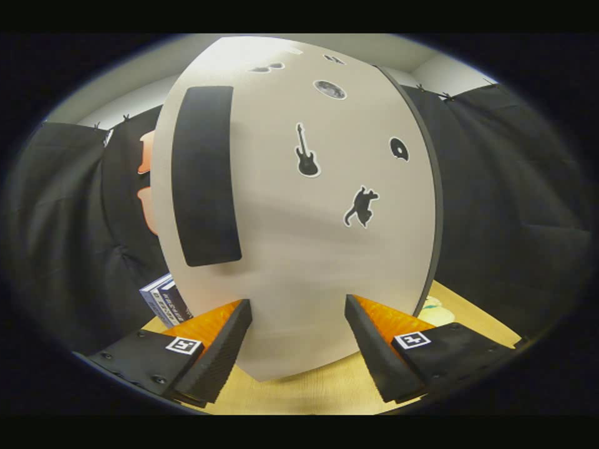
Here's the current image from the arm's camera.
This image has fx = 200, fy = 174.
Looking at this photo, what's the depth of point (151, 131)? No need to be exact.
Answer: approx. 73 cm
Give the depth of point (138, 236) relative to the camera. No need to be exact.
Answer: approx. 80 cm
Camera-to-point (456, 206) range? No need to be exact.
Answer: approx. 80 cm
